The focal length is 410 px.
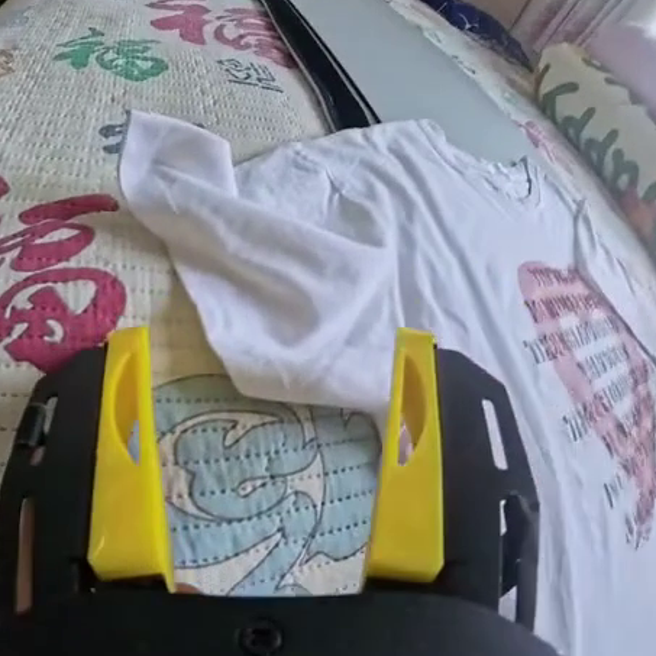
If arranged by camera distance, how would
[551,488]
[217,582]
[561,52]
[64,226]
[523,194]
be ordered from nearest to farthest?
[217,582]
[64,226]
[551,488]
[523,194]
[561,52]

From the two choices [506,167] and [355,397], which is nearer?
[355,397]

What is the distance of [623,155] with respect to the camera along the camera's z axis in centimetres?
136.5

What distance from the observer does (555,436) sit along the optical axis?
15.64 inches

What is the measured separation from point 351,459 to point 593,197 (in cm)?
132.3

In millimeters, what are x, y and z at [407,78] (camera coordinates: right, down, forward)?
(187, -534, 780)

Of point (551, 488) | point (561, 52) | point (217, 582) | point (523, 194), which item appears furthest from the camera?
point (561, 52)

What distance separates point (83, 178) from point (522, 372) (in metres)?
0.470

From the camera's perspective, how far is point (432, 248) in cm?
44.6

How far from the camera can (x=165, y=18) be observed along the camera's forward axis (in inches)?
20.83

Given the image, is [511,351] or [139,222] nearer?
[139,222]

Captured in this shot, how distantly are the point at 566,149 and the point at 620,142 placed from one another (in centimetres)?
29.4

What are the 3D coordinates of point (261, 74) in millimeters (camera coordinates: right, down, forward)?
(-88, -371, 520)

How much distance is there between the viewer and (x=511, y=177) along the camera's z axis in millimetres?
715

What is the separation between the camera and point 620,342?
1.988ft

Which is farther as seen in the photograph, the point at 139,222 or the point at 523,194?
the point at 523,194

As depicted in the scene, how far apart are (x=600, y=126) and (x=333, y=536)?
1969mm

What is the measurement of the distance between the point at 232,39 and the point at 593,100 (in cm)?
172.0

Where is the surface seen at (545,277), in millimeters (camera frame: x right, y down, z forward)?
(327, -73, 565)

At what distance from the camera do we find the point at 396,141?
1.793ft

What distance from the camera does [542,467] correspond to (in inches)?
14.32

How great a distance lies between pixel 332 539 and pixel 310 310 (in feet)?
0.531

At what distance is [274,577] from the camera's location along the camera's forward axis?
0.683 feet
